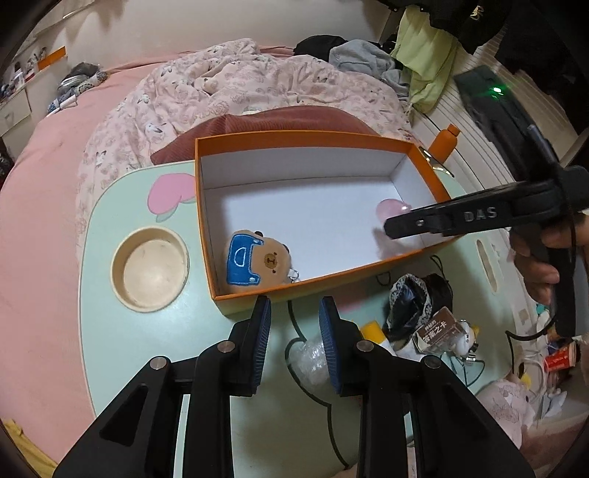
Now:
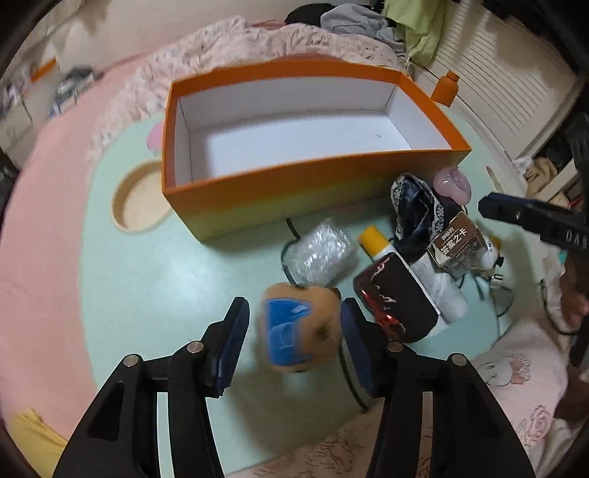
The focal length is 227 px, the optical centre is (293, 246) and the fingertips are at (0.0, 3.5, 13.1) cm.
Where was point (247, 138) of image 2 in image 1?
[263, 205]
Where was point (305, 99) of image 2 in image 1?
[318, 166]
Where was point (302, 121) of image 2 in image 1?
[315, 189]
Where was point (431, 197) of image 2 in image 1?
[424, 297]
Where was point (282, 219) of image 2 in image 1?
[286, 301]
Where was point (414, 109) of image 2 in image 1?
[419, 180]
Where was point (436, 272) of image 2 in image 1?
[417, 354]
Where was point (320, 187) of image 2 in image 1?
[330, 284]
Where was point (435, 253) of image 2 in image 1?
[418, 341]
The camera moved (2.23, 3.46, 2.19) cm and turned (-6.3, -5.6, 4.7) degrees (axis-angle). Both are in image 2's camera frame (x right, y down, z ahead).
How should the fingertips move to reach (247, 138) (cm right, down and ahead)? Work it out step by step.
In image 1: (263, 205)
Lens distortion: too large to triangulate
Depth: about 20.3 cm
Right of the camera: about -4.5 cm
Down from the camera: about -10.7 cm
Offset = (right, down, depth) - fingertips = (-4.5, -10.7, 20.3) - (0.0, 3.5, 13.1) = (-4.5, -14.2, 7.2) cm
If I closed now, would that point be between the fingertips? no
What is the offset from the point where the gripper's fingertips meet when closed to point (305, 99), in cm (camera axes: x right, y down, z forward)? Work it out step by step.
In image 1: (318, 166)
Lens distortion: too large to triangulate
Depth: about 21.2 cm
Right of the camera: about 1.4 cm
Down from the camera: about -16.2 cm
Offset = (right, down, depth) - fingertips = (1.4, -16.2, 21.2) - (0.0, 3.5, 13.1) = (1.4, -19.7, 8.1) cm
If I closed now, would that point be between the fingertips? no
